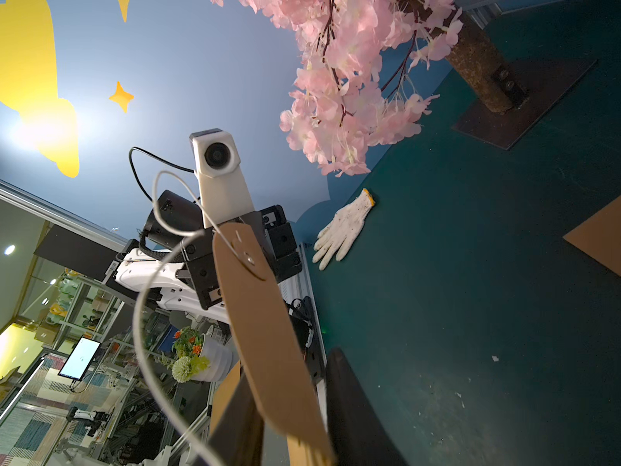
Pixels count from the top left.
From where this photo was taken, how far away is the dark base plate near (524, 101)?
17 inches
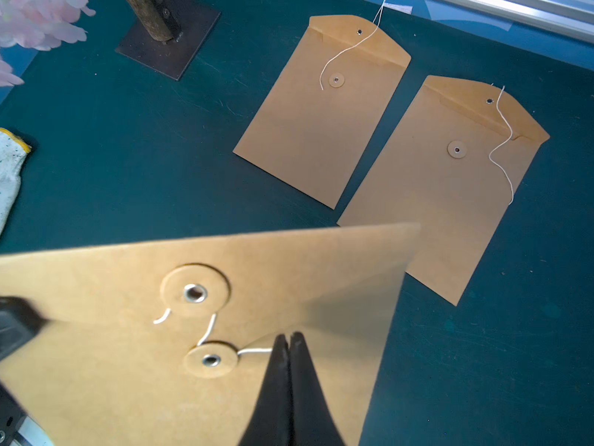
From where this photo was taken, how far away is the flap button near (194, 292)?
4 inches
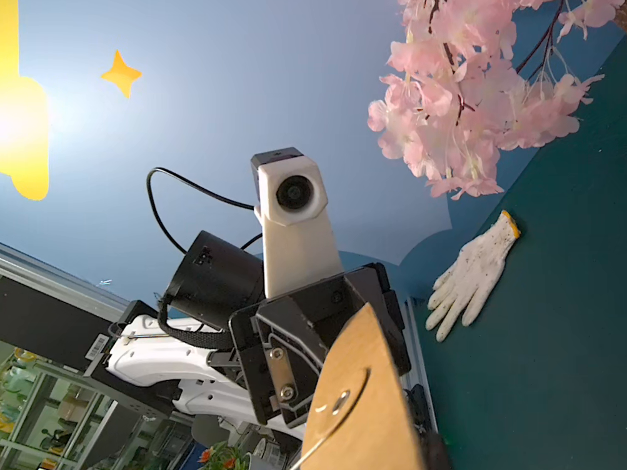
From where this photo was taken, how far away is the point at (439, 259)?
33 inches
